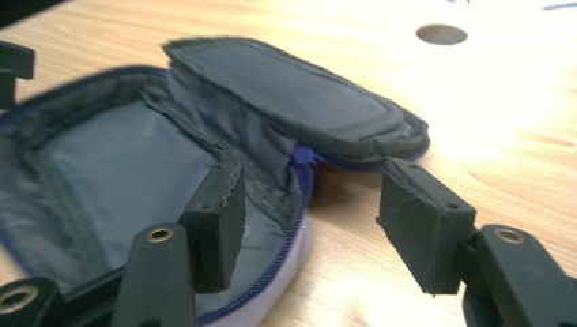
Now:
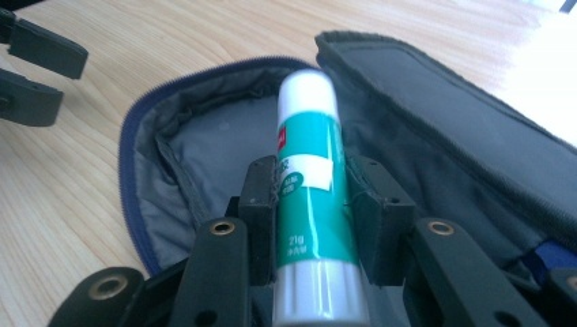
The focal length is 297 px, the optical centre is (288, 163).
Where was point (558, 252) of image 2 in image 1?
[303, 150]
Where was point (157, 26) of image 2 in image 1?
[42, 67]
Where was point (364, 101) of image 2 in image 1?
[197, 85]
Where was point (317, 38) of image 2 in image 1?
[164, 46]
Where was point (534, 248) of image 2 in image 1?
[292, 153]
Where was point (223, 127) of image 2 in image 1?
[90, 132]
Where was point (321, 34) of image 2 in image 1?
[169, 43]
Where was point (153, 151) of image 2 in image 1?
[15, 159]
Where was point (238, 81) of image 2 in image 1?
[98, 92]
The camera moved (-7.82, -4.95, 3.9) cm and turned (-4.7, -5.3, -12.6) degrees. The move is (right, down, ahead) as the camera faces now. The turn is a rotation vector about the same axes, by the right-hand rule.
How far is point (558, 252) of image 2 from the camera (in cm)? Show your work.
In image 1: (303, 150)
Lens distortion: small
With the camera's turn undone = (303, 150) rotated by (4.7, 5.3, 12.6) degrees = (336, 132)
Shift in x = 336 - 558 = -222 px
Pixels from centre = 336 - 288 = 48 px
Depth = (focal length * move right - pixels from centre * move ahead) / shift = (297 * (-7.82) - 48 * 3.9) / (-222) = (-2322.54 - 187.2) / (-222) = -2509.74 / (-222) = 11.3 cm
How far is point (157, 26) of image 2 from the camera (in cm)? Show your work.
In image 1: (42, 67)
Lens distortion: small
With the camera's turn undone = (42, 67) rotated by (4.7, 5.3, 12.6) degrees = (105, -1)
Shift in x = 105 - 157 = -52 px
Pixels from centre = 105 - 288 = -183 px
Depth = (focal length * move right - pixels from centre * move ahead) / shift = (297 * (-7.82) - (-183) * 3.9) / (-52) = (-2322.54 - (-713.7)) / (-52) = -1608.84 / (-52) = 30.9 cm
